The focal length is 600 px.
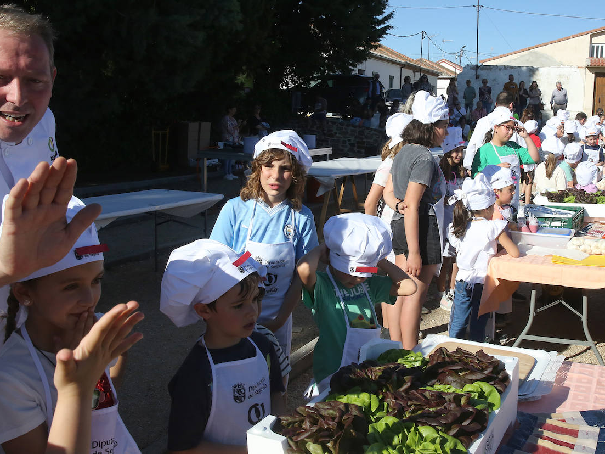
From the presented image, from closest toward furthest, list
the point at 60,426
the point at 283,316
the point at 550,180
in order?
the point at 60,426 → the point at 283,316 → the point at 550,180

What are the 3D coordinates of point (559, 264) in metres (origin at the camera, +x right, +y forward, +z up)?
(1.87, 4.34, -0.28)

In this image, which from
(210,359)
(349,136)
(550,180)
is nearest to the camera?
(210,359)

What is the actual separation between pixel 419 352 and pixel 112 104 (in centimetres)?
1024

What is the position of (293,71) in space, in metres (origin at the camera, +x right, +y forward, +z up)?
(-0.29, 19.58, 5.08)

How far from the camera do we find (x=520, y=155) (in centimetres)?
684

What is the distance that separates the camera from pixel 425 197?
431 centimetres

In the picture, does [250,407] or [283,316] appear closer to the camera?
[250,407]

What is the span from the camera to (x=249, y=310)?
218 cm

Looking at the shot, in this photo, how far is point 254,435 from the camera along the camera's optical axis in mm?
1606

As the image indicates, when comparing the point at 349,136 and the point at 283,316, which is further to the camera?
the point at 349,136

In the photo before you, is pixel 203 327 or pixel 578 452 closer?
pixel 578 452

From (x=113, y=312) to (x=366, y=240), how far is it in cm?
155

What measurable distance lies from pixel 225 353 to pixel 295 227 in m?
1.06

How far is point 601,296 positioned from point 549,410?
470cm

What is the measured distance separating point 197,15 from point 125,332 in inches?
441

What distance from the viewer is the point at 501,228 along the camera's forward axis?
445 cm

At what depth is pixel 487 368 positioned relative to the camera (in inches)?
82.2

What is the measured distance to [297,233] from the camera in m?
3.11

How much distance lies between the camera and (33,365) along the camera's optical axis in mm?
1575

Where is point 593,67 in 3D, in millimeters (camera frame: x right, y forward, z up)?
(18111, 37207, 9910)

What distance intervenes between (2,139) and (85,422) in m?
0.86

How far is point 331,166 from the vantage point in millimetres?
9576
